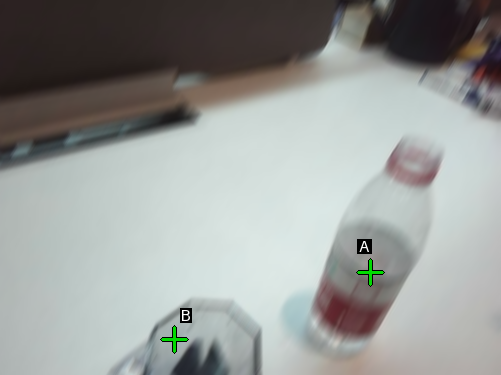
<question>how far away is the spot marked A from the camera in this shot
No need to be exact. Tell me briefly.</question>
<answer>Estimated at 30 cm.</answer>
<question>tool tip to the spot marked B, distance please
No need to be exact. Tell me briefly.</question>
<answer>22 cm from the fingertips.</answer>
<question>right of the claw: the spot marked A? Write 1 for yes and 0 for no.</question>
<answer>1</answer>
